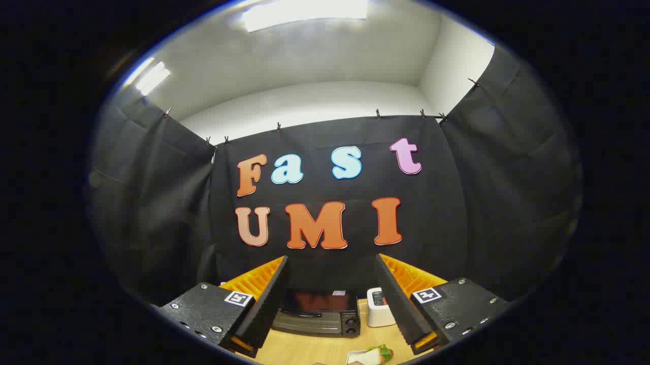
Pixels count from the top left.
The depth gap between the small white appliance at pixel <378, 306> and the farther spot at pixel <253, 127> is 138.2 cm.
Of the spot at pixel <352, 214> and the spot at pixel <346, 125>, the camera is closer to the spot at pixel <352, 214>.
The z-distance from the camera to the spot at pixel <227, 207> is 95.4 cm.
